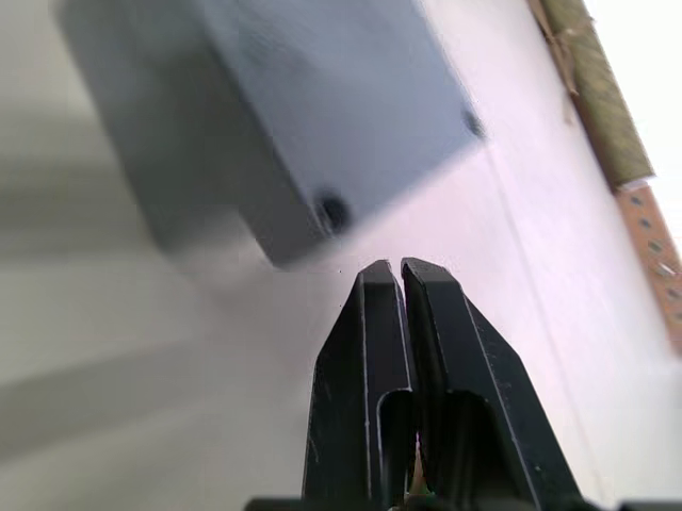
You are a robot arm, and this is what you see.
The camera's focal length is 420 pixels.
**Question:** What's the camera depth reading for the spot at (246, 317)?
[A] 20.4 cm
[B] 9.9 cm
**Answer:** B

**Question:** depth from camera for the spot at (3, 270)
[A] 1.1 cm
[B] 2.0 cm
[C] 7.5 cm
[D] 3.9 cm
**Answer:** C

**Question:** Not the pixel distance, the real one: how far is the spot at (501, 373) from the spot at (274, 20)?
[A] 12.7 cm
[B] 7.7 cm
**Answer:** B

